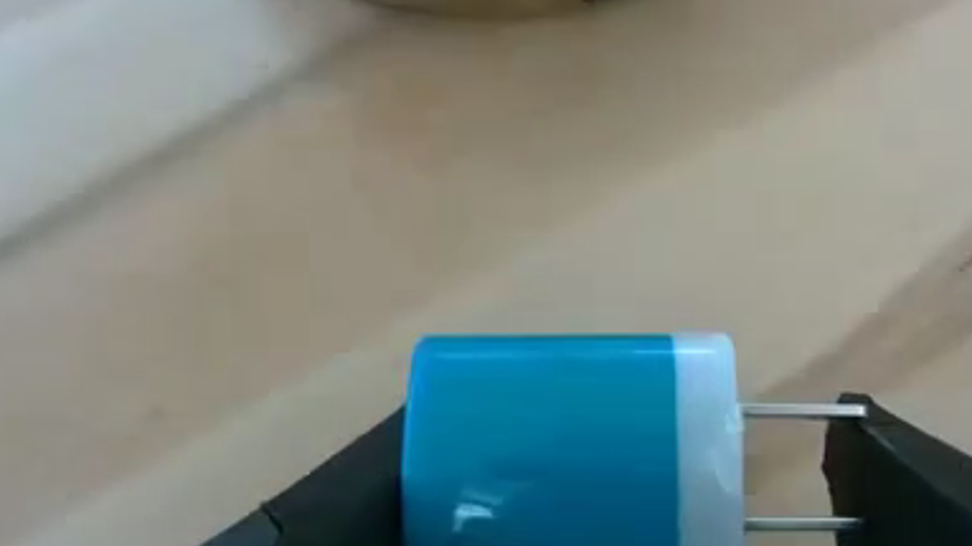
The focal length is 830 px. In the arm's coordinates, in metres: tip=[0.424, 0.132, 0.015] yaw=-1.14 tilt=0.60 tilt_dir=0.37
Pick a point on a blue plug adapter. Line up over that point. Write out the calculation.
Blue plug adapter: pixel (567, 458)
Where the gripper would land: (636, 433)
Error right in the picture ≈ -0.011 m
Error up in the picture ≈ -0.005 m
Picture right, in the arm's axes = (cos(yaw), sin(yaw)) = (cos(-1.14), sin(-1.14)) = (0.418, -0.909)
Picture up, in the arm's axes = (-sin(yaw), cos(yaw)) = (0.909, 0.418)
Move = error right × picture right + error up × picture up = -0.011 × (0.418, -0.909) + (-0.005) × (0.909, 0.418) = (-0.009, 0.008) m
New position = tip + move = (0.424, 0.132) + (-0.009, 0.008) = (0.415, 0.140) m
Length of the move = √((-0.009)² + 0.008²) = 0.012 m
Already lined up (within 0.02 m)? 0.012 < 0.02, so yes
